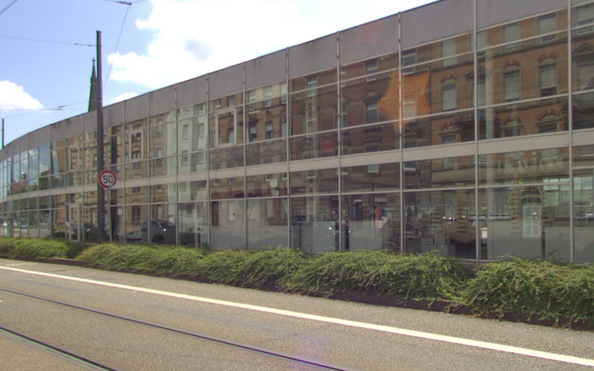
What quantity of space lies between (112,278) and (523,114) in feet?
60.1

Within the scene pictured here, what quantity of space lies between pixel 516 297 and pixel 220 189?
1528 centimetres

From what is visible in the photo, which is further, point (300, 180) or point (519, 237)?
point (300, 180)

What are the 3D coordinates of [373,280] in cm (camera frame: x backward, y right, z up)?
(-870, 137, -166)

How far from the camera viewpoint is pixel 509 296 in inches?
283

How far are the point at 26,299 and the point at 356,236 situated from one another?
928 cm

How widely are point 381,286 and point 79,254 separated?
13.2 m

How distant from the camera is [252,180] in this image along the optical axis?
19.1 metres

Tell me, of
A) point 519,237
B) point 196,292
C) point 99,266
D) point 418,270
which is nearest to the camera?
point 418,270

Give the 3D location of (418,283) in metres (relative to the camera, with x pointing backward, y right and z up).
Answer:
(-8.21, 2.06, -1.61)

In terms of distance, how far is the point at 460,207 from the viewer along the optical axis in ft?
89.3

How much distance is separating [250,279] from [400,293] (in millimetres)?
3692

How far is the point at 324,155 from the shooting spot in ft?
51.7

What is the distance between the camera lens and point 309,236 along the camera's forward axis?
16701mm

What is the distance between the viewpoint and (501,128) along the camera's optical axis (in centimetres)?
2600

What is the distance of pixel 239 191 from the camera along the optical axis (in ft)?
65.8

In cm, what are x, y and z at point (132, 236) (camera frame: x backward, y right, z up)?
(-2415, -812, -247)

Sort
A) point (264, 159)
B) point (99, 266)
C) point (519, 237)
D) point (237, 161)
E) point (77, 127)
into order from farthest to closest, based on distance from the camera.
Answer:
1. point (77, 127)
2. point (237, 161)
3. point (264, 159)
4. point (99, 266)
5. point (519, 237)

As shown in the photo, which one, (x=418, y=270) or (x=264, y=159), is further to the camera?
(x=264, y=159)

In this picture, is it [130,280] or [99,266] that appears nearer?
[130,280]

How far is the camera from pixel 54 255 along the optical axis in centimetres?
1774

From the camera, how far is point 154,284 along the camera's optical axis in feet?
37.9

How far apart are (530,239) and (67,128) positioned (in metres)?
25.2
